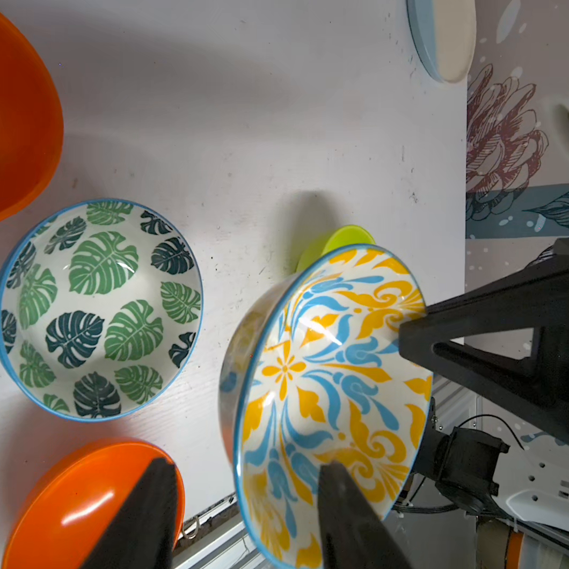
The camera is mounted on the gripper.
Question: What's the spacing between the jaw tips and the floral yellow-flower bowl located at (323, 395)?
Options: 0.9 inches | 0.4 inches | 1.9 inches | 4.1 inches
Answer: 4.1 inches

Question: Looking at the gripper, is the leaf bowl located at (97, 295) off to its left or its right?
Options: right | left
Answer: left

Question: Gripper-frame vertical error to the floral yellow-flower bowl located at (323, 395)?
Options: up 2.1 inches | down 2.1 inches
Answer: down 2.1 inches

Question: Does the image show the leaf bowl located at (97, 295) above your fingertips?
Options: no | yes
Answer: yes

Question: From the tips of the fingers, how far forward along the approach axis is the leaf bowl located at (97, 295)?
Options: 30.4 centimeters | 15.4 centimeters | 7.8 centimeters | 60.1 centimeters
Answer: 15.4 centimeters

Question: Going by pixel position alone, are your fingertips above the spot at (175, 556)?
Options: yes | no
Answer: yes

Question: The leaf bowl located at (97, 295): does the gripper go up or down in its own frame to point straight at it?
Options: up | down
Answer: down

